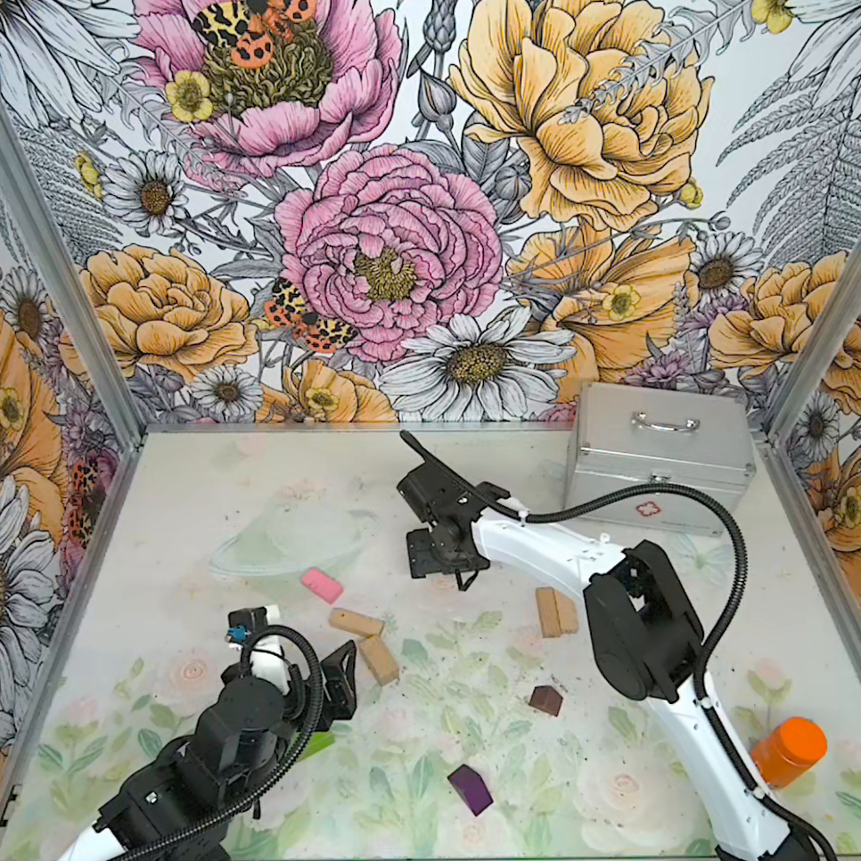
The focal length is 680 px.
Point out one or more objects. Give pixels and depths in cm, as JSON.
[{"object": "pink wood block", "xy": [327, 587], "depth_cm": 101.4}, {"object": "purple wood block", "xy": [470, 785], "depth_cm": 83.0}, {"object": "dark brown wood block", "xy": [545, 698], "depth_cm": 89.8}]
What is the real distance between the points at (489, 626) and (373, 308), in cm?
52.7
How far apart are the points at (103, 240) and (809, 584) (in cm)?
117.8
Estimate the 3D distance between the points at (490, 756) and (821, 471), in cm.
75.5
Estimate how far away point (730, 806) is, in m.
0.646
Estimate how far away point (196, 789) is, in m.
0.596
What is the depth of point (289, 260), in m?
1.024
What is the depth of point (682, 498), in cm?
62.8
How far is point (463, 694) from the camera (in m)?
0.919
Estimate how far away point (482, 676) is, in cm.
93.6
